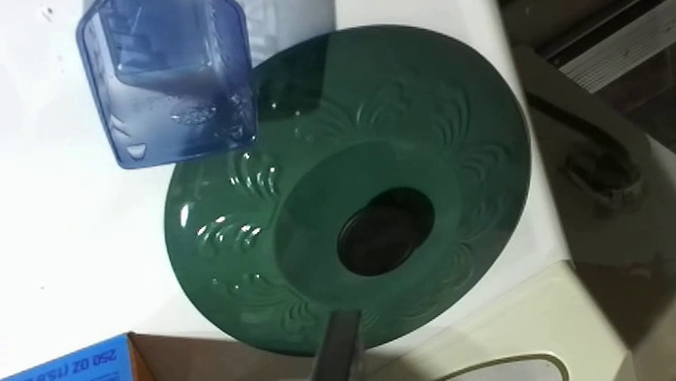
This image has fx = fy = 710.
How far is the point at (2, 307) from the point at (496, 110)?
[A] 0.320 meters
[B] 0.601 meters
A
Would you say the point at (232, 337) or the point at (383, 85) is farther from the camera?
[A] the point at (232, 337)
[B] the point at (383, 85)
A
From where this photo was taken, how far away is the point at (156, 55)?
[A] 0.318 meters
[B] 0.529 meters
A
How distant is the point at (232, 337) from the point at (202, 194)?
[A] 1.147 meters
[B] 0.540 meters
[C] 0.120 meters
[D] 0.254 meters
C
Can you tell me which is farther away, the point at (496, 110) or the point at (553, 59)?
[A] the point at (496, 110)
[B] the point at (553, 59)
B
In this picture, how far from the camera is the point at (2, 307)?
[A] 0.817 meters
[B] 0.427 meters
B
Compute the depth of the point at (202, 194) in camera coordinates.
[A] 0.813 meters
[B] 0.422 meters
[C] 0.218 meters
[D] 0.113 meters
B
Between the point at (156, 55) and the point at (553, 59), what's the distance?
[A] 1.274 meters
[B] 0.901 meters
A
